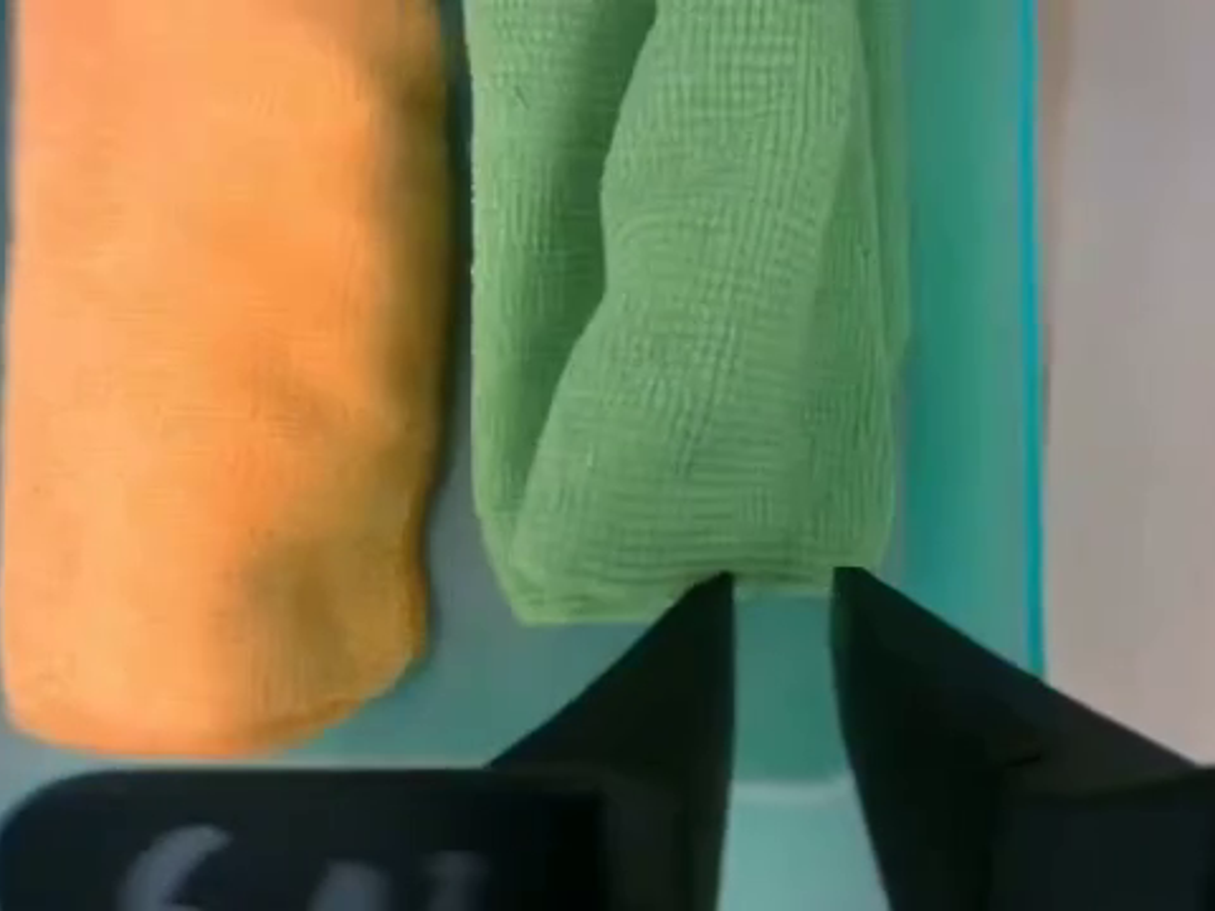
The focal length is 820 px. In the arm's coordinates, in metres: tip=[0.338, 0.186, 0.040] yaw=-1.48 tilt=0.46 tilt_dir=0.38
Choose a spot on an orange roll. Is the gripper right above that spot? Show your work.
Orange roll: at (216, 380)
Where the gripper would land: (778, 603)
Error right in the picture ≈ -0.082 m
Error up in the picture ≈ 0.033 m
Picture right, in the arm's axes = (cos(yaw), sin(yaw)) = (cos(-1.48), sin(-1.48)) = (0.091, -0.996)
Picture up, in the arm's axes = (-sin(yaw), cos(yaw)) = (0.996, 0.091)
Move = error right × picture right + error up × picture up = -0.082 × (0.091, -0.996) + 0.033 × (0.996, 0.091) = (0.025, 0.085) m
New position = tip + move = (0.338, 0.186) + (0.025, 0.085) = (0.363, 0.271) m
Length of the move = √(0.025² + 0.085²) = 0.089 m
Lined up (within 0.02 m)? 0.089 ≥ 0.02, so no
